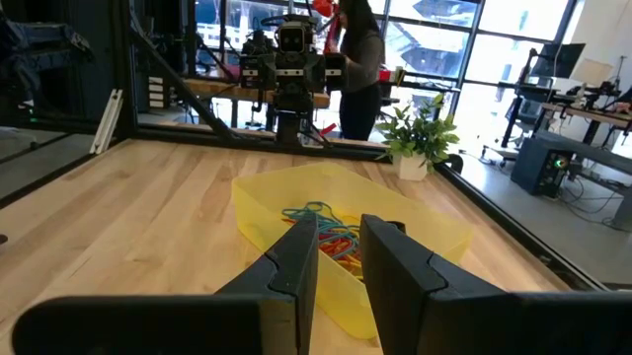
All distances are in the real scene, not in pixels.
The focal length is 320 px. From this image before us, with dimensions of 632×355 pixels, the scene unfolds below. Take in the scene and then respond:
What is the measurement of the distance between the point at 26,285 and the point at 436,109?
0.701 metres

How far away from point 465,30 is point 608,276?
10.976 feet

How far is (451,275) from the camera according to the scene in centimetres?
6.6

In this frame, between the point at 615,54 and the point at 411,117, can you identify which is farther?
the point at 615,54

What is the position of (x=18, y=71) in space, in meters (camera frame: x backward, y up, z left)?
(-0.645, 0.211, 0.600)

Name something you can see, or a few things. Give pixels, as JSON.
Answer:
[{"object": "person", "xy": [357, 59]}]

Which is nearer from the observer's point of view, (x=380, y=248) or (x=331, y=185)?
(x=380, y=248)

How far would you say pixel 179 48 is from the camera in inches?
82.48

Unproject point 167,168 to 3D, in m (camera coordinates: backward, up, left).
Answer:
(-0.591, 0.014, 0.271)

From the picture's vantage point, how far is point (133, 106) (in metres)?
0.696

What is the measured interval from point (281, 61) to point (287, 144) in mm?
238

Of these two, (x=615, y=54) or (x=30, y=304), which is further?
(x=615, y=54)

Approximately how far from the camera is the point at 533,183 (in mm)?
3224

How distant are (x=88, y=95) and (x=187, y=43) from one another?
1.087 metres

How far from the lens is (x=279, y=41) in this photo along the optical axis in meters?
0.555

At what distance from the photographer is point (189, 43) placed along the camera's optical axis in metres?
2.121

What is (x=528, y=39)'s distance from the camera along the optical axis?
410.5 centimetres

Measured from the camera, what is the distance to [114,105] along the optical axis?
0.661 m
